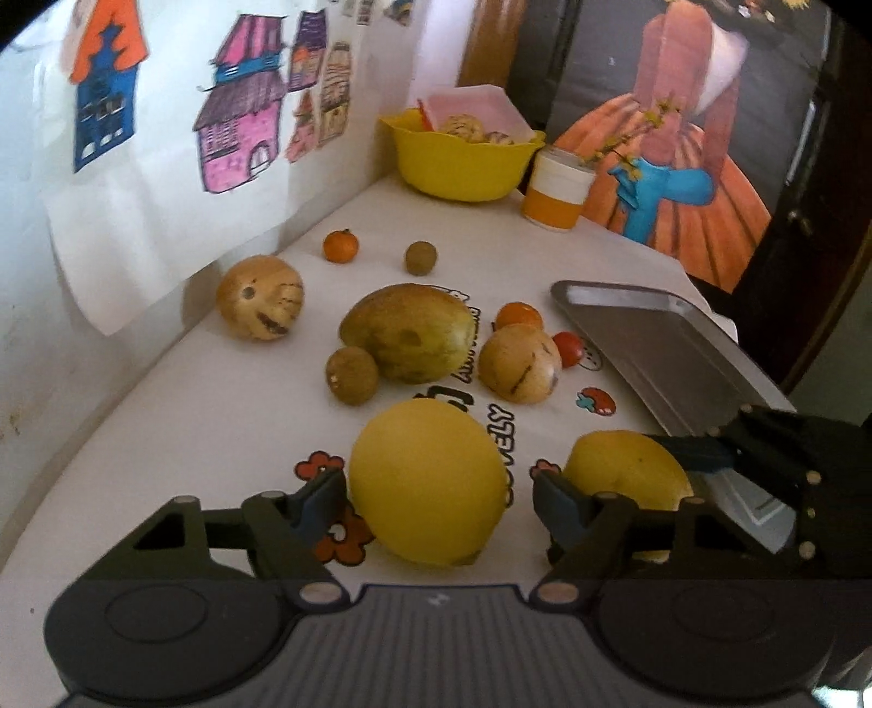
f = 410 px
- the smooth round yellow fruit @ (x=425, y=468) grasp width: 5.5 centimeters
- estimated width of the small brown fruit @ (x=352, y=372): 2.5 centimeters
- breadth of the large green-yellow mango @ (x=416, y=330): 5.9 centimeters
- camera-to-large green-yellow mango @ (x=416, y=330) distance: 18.9 centimeters
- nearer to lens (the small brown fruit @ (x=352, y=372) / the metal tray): The small brown fruit
